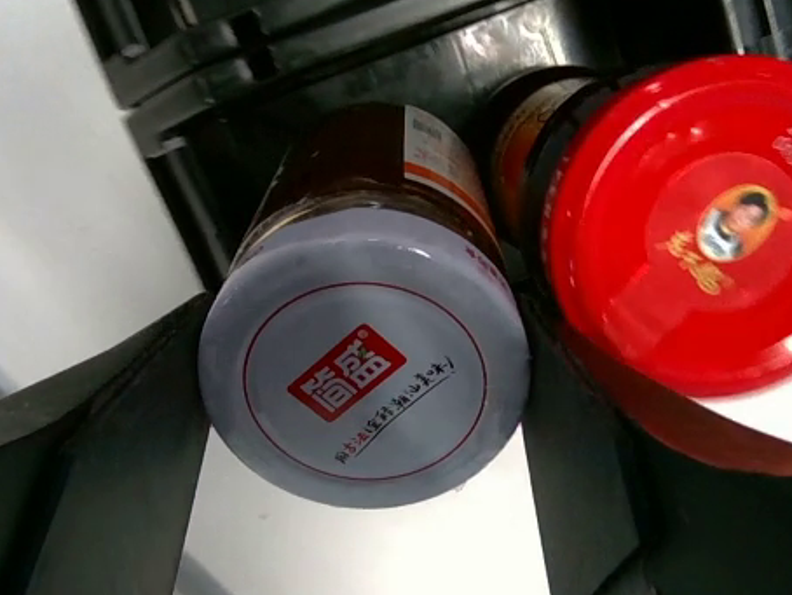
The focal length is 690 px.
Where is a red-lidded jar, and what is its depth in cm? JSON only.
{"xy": [705, 206], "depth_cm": 12.3}
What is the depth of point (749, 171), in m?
0.12
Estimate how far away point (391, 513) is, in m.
0.29
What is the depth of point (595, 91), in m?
0.14
